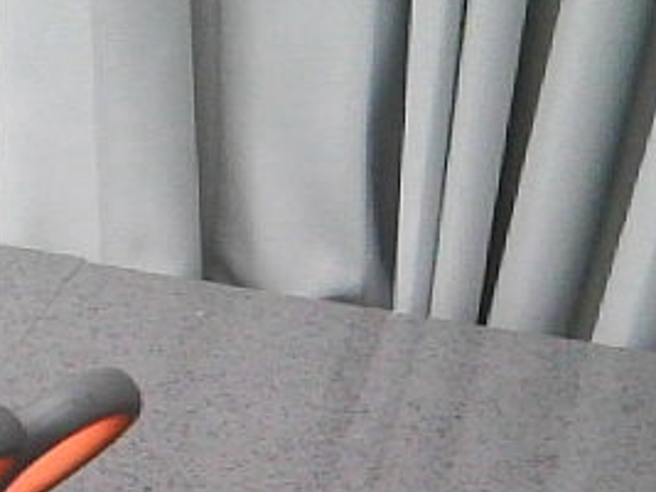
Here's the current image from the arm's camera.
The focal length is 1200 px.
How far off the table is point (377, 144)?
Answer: about 9.0 cm
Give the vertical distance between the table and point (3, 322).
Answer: about 0.0 cm
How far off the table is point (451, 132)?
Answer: about 10.2 cm
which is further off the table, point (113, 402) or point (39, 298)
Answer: point (113, 402)
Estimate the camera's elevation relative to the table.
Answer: about 28.3 cm
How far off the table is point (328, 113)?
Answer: about 10.4 cm
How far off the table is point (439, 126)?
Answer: about 10.5 cm
